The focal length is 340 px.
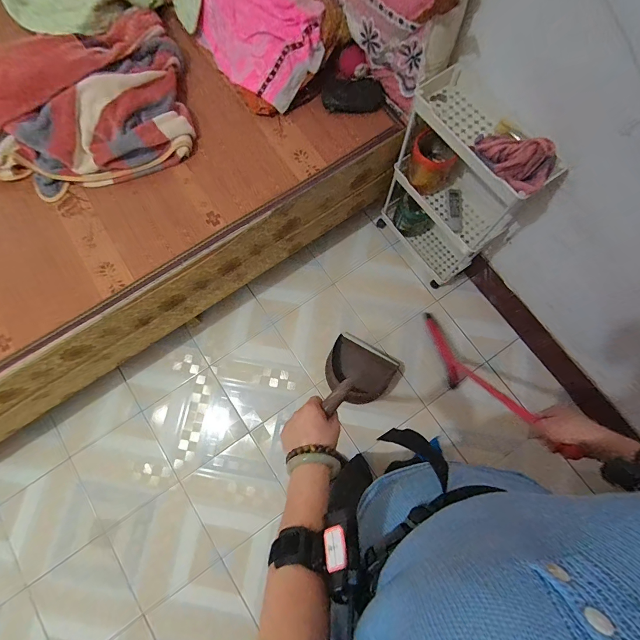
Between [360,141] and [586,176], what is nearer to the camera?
[586,176]

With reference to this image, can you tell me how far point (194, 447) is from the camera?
4.156 ft

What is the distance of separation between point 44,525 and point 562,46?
2.044m

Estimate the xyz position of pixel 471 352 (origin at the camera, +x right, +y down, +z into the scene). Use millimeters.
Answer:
(613, 131, 1354)

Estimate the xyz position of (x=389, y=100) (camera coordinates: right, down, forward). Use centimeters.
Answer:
(22.1, -69.6, 106.5)

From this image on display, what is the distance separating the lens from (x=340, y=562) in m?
0.322

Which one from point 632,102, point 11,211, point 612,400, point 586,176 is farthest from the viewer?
point 612,400

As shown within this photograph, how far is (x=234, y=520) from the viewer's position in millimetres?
1212

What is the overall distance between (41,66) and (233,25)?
56.6 cm

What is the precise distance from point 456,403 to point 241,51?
143.3 cm

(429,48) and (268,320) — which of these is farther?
(268,320)

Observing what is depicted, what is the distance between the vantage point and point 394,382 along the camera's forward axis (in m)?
1.295

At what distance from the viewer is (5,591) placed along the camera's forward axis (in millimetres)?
1157

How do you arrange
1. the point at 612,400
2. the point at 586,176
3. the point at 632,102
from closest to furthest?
the point at 632,102 → the point at 586,176 → the point at 612,400

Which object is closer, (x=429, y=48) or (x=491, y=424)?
(x=429, y=48)

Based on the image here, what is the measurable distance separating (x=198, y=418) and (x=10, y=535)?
2.481ft

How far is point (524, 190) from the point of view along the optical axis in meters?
0.767

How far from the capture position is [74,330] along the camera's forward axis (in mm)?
939

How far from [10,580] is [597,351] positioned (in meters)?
2.137

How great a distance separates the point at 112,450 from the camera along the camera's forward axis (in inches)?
49.15

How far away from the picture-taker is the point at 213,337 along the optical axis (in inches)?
53.43

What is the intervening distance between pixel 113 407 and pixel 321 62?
140.6 centimetres

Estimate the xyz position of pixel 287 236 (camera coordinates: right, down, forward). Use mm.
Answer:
(-114, -289, 1159)
